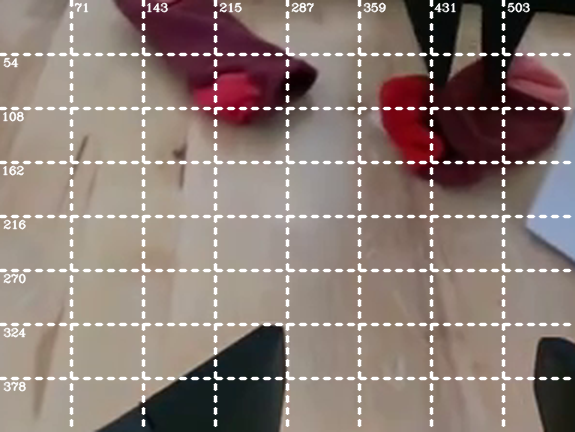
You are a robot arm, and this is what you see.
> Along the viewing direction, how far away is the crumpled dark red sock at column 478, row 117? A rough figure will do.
14 inches
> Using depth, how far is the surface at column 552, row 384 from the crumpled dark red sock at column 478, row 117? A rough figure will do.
11 inches
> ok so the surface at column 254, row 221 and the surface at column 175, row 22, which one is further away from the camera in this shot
the surface at column 175, row 22
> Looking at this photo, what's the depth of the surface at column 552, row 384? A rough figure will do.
4 inches
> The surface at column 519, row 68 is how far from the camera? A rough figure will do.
15 inches
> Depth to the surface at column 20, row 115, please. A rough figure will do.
15 inches
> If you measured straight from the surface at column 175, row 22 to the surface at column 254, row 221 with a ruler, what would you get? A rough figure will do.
6 inches
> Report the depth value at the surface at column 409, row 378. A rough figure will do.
10 inches
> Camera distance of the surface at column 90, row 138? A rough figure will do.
14 inches
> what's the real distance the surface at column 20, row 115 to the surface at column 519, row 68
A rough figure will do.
11 inches
